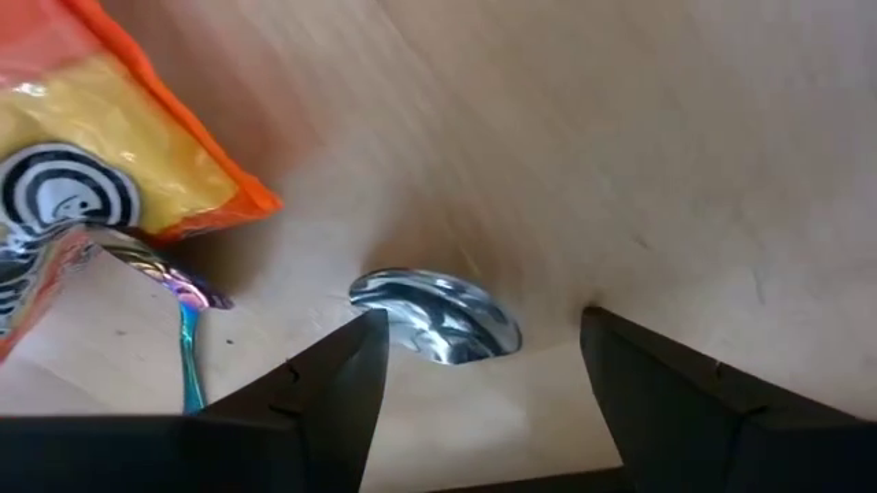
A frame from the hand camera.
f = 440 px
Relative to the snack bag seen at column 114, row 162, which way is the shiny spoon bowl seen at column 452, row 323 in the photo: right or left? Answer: Right
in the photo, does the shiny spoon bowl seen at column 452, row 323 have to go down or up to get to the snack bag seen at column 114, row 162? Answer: Up
